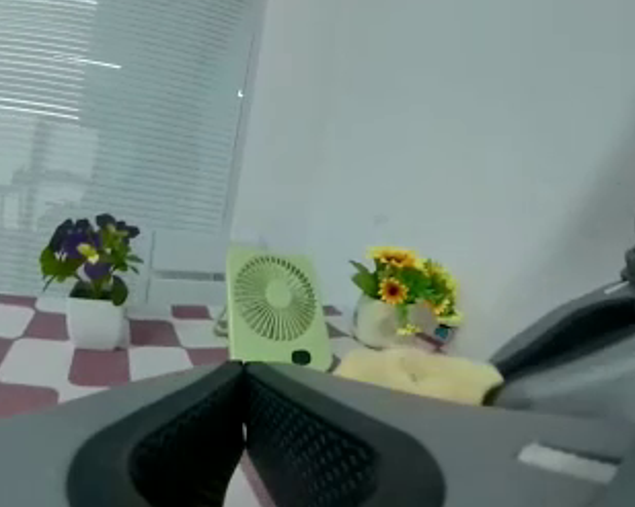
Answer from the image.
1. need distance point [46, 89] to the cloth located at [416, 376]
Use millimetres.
950 millimetres
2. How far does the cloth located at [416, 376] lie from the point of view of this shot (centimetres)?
12.2 centimetres
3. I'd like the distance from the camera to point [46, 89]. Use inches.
20.8 inches
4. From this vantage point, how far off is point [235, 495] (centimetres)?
18.7 centimetres
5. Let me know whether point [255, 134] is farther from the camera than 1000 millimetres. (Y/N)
N
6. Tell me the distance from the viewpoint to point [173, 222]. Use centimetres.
78.6 centimetres
